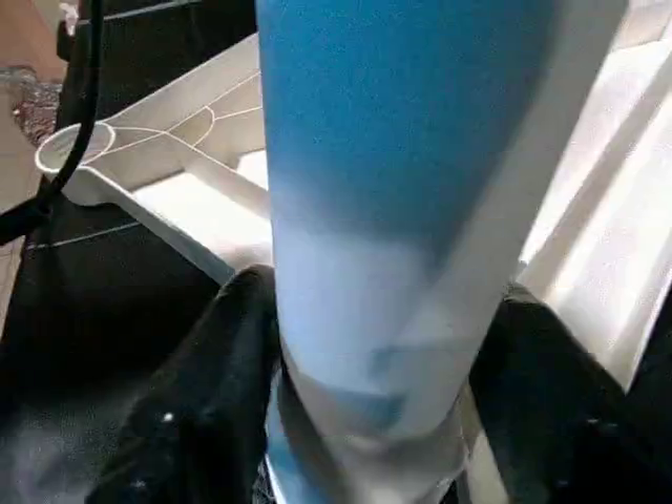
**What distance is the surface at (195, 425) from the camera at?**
Depth: 5.8 centimeters.

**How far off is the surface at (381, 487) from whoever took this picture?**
Maybe 9.1 centimeters.

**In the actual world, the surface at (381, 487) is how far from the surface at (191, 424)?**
~5.2 centimeters

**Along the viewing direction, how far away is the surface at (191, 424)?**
That's 5.8 centimeters.

